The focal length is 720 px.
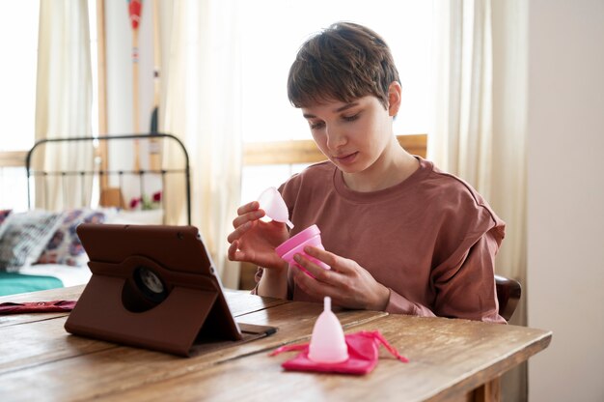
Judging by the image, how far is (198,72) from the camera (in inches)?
148

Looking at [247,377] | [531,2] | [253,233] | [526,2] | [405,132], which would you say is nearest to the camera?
[247,377]

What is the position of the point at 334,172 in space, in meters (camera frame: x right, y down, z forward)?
(0.07, -0.06, 1.63)

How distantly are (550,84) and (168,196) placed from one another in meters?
2.34

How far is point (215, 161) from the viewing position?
3719 millimetres

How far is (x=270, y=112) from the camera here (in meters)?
3.69

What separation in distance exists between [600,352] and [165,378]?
5.28 ft

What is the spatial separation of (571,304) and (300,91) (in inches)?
46.2

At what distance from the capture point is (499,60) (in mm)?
2807

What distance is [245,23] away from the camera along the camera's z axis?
370 cm

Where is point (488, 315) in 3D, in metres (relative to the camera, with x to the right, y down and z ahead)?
(0.34, 0.21, 1.32)

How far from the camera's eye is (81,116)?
14.3 feet

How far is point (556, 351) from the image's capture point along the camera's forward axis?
211 centimetres

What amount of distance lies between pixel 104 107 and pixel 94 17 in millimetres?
590

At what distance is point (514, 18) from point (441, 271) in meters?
1.70

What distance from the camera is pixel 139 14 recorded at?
166 inches

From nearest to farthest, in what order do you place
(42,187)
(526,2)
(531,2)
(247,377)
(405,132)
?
(247,377), (531,2), (526,2), (405,132), (42,187)

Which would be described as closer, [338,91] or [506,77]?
[338,91]

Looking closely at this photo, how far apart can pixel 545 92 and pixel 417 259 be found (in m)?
0.98

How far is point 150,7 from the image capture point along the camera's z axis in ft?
13.8

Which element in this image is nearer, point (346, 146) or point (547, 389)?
point (346, 146)

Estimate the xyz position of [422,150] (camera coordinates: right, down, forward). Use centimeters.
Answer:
(53, -22, 320)

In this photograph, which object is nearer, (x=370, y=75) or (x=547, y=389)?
(x=370, y=75)
